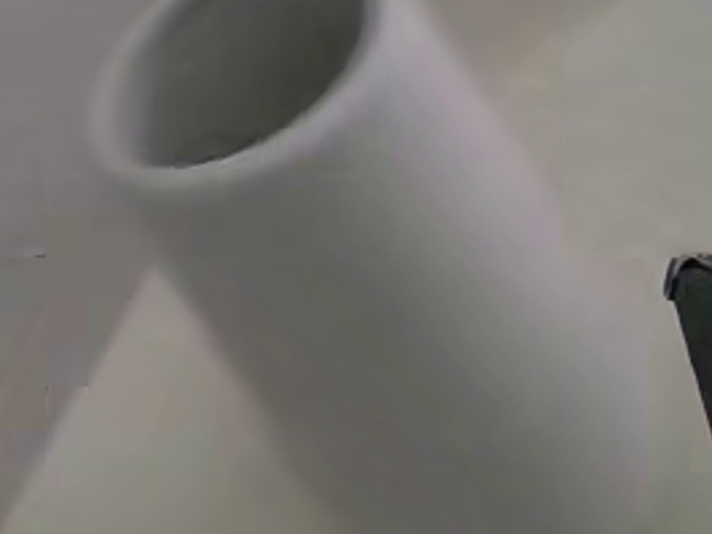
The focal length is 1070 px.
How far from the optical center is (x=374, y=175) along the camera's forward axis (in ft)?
0.545

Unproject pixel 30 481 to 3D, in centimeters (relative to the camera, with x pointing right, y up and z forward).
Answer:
(-10.2, -6.8, 32.8)

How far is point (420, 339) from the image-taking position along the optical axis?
0.188m

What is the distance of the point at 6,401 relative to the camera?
353 mm

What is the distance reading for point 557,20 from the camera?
354 millimetres

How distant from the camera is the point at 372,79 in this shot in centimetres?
16.1

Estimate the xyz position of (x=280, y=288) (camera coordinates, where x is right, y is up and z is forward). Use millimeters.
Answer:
(-12, -3, 173)

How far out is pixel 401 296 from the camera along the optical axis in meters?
0.181

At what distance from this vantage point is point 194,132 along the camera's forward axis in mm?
184

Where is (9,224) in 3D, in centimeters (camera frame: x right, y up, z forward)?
(-13.7, 1.7, 40.6)

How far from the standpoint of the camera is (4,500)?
32.8cm

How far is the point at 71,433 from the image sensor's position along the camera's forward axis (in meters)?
0.333
